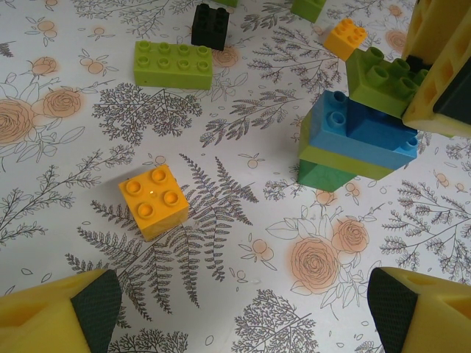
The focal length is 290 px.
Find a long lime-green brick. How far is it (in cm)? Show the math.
Location: (164, 64)
Opposite edges: (134, 62), (212, 68)
Apparent size = sqrt((212 - 134)^2 + (68 - 62)^2) = 78 px
Real size: about 6.3 cm
Depth = focal length * real size / apparent size = 290 * 6.3 / 78 = 23.4 cm
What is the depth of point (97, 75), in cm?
23.9
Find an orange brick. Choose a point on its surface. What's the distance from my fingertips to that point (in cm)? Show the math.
Where the fingertips would meet: pixel (243, 281), depth: about 9.4 cm
Orange brick: pixel (346, 37), depth: about 29.4 cm
Ahead = object depth - fingertip depth = 29.4 - 9.4 = 20.0 cm
Right of the fingertips: about 11.0 cm
Down from the fingertips: about -17.9 cm
Distance = sqrt(ahead^2 + right^2 + down^2) = sqrt(20.0^2 + 11.0^2 + (-17.9)^2) = 29.0 cm
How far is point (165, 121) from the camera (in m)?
0.235
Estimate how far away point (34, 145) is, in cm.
20.7
